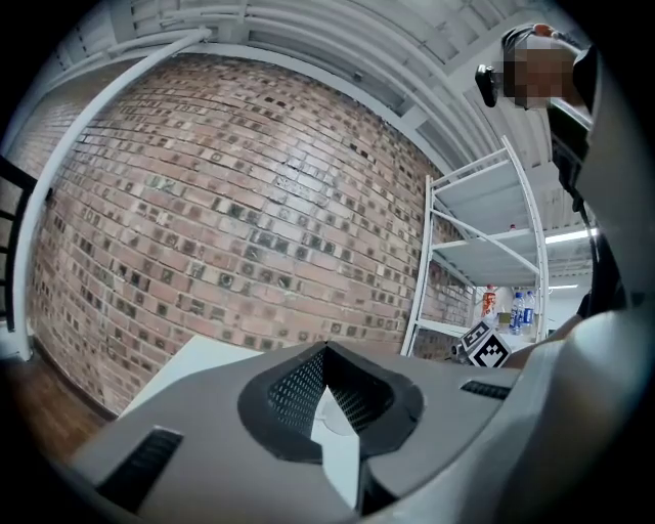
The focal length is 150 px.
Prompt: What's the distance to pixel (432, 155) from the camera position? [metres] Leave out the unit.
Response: 1.11

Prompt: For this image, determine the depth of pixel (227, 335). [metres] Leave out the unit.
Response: 0.45

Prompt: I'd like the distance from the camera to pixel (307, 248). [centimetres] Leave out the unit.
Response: 60

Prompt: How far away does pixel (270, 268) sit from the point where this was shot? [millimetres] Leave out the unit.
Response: 534

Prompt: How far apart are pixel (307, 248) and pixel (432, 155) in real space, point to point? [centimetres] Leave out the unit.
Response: 150

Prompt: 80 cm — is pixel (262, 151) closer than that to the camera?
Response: Yep

